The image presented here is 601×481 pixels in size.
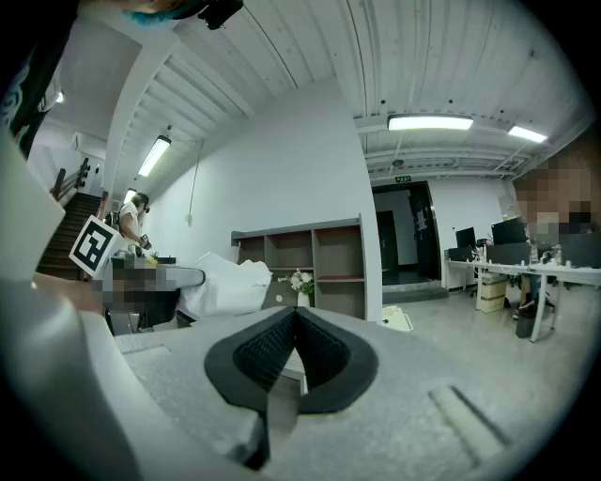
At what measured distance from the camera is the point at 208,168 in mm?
1438

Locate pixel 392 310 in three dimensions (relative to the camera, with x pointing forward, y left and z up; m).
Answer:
(1.029, -0.806, -0.624)

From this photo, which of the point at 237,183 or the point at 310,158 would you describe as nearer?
the point at 310,158

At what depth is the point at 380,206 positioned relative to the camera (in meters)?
3.697

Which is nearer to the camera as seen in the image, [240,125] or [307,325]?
[307,325]

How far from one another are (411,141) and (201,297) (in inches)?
117.59

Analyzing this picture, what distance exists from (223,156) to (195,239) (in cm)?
97.4

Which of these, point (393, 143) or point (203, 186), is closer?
point (203, 186)

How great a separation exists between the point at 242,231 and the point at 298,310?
1.102 m

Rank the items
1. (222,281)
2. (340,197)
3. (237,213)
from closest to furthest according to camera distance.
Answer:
1. (222,281)
2. (340,197)
3. (237,213)

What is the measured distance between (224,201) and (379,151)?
8.336ft

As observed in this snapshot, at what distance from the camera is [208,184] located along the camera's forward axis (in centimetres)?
139.5

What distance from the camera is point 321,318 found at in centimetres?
8.9

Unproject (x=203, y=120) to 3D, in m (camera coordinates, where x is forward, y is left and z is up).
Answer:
(1.432, 1.381, 1.683)

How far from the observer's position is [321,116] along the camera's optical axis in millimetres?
937

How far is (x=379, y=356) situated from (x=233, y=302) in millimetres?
206

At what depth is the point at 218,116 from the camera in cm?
144.0

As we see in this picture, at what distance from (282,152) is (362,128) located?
1.324 metres

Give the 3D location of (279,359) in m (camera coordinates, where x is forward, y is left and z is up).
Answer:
(0.083, 0.015, -0.086)

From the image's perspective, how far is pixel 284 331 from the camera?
88mm

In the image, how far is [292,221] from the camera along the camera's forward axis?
935 millimetres

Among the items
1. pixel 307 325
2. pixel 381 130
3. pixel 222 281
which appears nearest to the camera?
pixel 307 325

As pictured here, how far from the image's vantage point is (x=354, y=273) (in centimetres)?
76.1
